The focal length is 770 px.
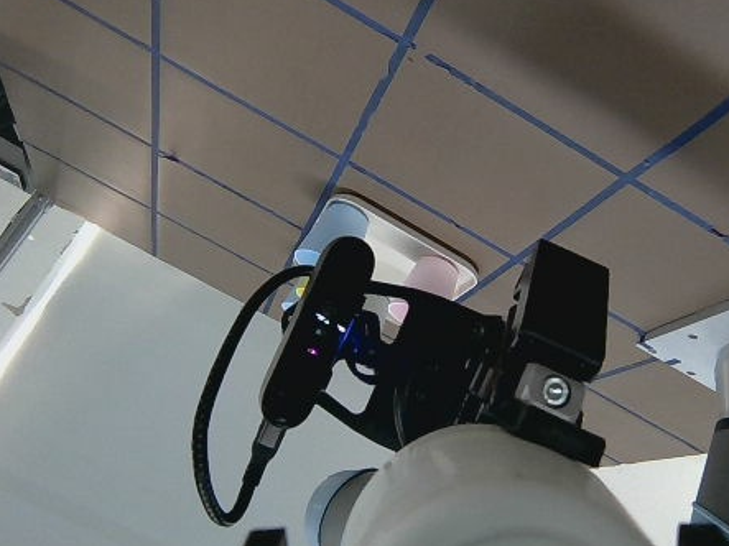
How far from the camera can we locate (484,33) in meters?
0.622

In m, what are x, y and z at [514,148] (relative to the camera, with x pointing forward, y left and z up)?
(0.736, -0.145, 0.121)

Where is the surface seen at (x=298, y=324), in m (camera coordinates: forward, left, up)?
(0.333, 0.028, -0.022)

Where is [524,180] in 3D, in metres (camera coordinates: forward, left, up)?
(0.771, -0.162, 0.095)

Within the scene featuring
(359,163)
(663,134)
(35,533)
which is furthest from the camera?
(35,533)

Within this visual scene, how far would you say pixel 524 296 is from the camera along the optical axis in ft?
0.797

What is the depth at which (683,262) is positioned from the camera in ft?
2.521

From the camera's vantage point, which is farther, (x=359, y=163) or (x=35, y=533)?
(x=35, y=533)

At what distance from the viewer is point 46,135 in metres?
1.234

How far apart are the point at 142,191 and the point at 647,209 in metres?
0.829

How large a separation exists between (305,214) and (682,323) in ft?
1.683

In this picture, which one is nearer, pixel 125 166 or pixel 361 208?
pixel 361 208

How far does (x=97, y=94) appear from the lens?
1030 mm

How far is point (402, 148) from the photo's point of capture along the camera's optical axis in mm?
824

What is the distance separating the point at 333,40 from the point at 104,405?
2.011 m

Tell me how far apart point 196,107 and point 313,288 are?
66.9 cm

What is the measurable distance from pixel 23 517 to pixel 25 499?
52 mm

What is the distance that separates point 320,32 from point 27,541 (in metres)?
2.138

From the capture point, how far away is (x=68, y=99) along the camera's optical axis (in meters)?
1.083

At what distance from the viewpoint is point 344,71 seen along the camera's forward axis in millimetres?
751

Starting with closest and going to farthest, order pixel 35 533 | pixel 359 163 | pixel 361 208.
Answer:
pixel 359 163 < pixel 361 208 < pixel 35 533

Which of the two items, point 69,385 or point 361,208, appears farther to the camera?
point 69,385

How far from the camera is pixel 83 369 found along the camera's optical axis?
8.121 ft
